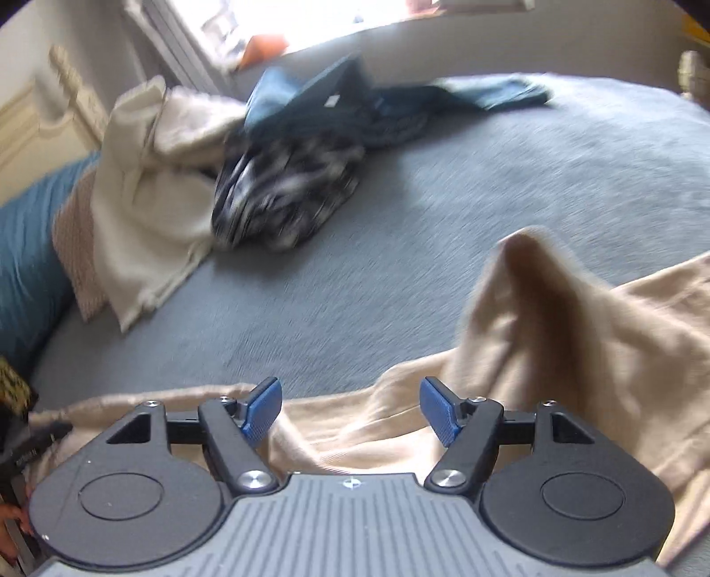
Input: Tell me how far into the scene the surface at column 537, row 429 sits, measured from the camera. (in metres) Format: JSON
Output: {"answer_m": 0.070}
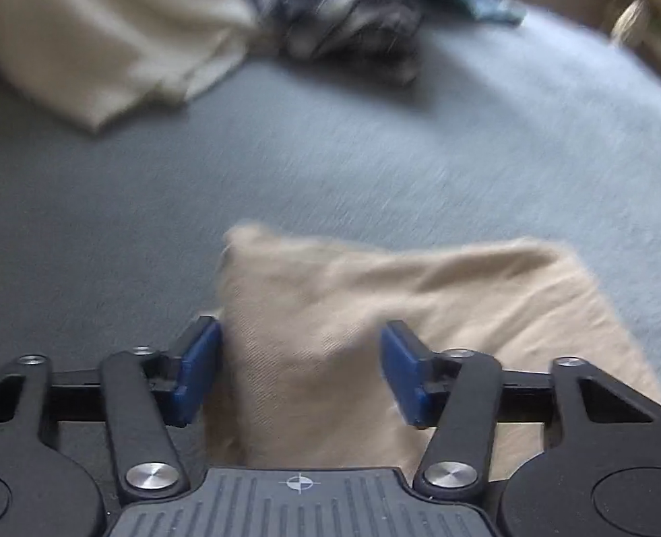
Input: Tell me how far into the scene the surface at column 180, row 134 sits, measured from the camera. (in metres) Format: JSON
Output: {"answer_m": 0.302}
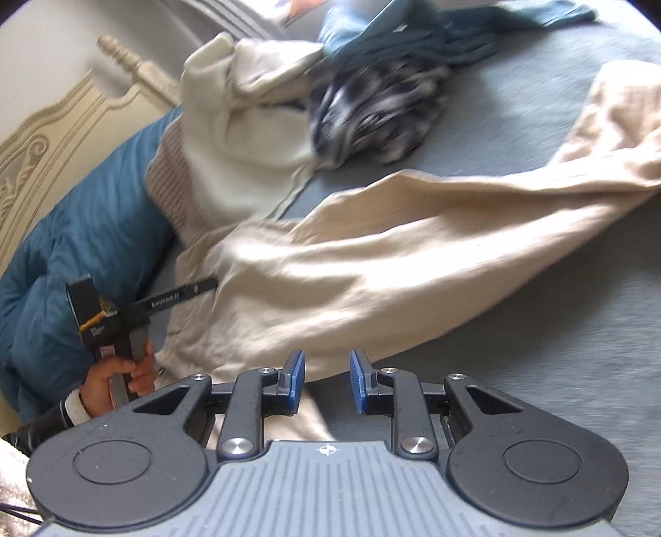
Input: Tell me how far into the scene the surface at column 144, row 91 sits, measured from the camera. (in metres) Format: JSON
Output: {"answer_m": 1.011}
